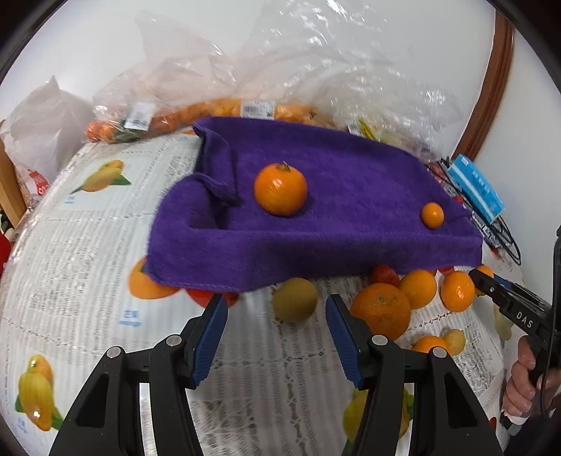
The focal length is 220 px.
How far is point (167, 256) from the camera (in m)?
0.122
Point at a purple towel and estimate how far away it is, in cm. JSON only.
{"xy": [351, 196], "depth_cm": 22.4}
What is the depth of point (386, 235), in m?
0.143
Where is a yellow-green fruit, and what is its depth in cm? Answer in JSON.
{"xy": [295, 299], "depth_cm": 11.9}
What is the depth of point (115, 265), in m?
0.128
